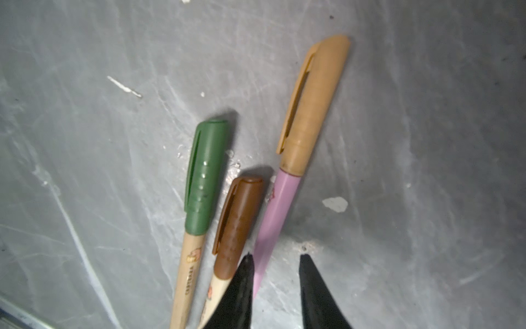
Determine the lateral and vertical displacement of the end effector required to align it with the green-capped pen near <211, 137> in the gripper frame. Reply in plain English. To center the green-capped pen near <211, 137> on the tool axis, the gripper moves 28mm to the left and 58mm up.
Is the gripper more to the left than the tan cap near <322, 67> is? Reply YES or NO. YES
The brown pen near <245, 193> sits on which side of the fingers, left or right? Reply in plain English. From what I can see, left.
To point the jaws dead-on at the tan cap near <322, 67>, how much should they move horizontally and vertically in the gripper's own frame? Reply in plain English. The in-plane displacement from the gripper axis to the tan cap near <322, 67> amounts to 21mm to the right and 85mm up.
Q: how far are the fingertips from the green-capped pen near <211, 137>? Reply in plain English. About 67mm from the green-capped pen near <211, 137>.
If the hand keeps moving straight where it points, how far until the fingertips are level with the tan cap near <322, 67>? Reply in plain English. 22mm more.
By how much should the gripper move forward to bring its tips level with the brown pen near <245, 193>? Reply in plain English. 12mm more.
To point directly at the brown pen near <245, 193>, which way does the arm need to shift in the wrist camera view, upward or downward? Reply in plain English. Go up to aim at the brown pen near <245, 193>.
